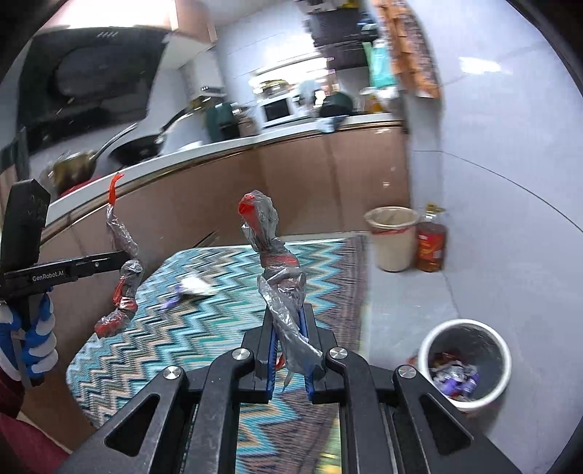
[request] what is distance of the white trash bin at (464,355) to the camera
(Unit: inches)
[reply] 16.9
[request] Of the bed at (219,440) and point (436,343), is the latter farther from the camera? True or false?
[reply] not in frame
